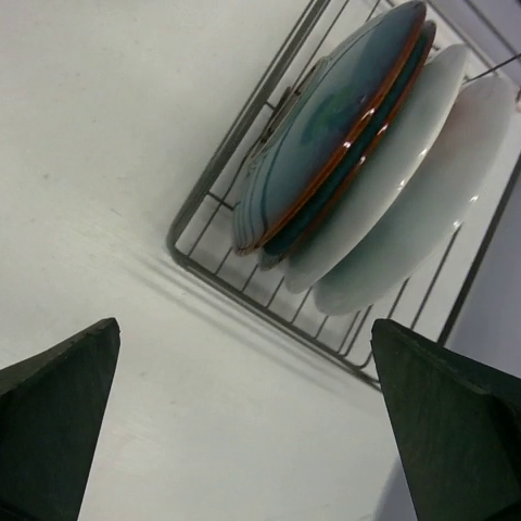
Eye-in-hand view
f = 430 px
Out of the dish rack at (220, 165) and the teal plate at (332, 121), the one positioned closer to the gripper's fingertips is the teal plate.
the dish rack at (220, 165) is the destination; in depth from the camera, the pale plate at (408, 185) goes farther
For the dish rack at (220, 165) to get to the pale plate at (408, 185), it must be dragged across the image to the right.
